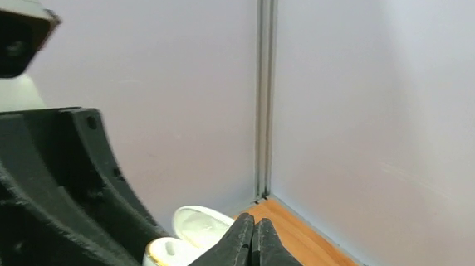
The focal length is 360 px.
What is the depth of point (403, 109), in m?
0.571
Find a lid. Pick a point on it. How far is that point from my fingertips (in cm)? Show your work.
Where the fingertips would meet: at (254, 222), depth ≈ 14.9 cm
Lid: at (200, 224), depth ≈ 18.1 cm
Forward = object depth − fingertip depth = 18.1 − 14.9 = 3.2 cm
Right of the fingertips ≈ -2.9 cm
Down from the fingertips ≈ 0.5 cm
Total distance = √(forward² + right² + down²) = √(3.2² + (-2.9)² + 0.5²) = 4.3 cm
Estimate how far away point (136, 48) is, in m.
0.608
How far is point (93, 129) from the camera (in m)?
0.197
